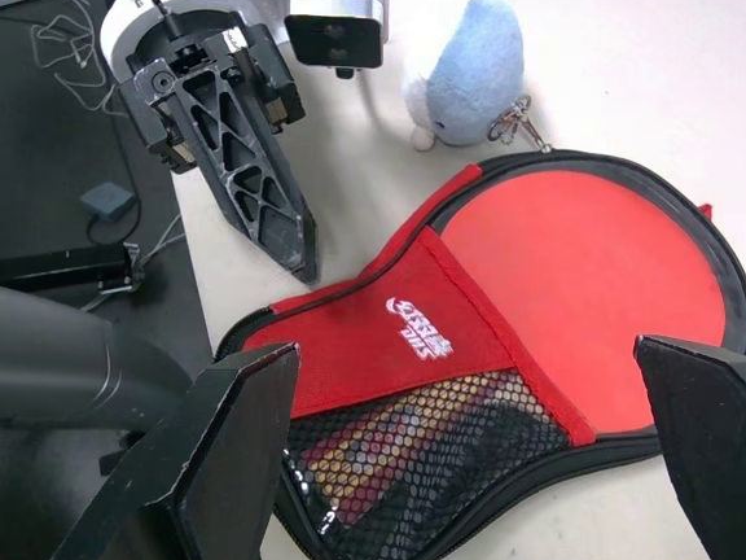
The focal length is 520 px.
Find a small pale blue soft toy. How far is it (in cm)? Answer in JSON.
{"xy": [464, 61], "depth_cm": 26.8}
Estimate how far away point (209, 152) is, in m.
0.186
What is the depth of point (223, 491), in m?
0.066
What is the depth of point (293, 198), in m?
0.193
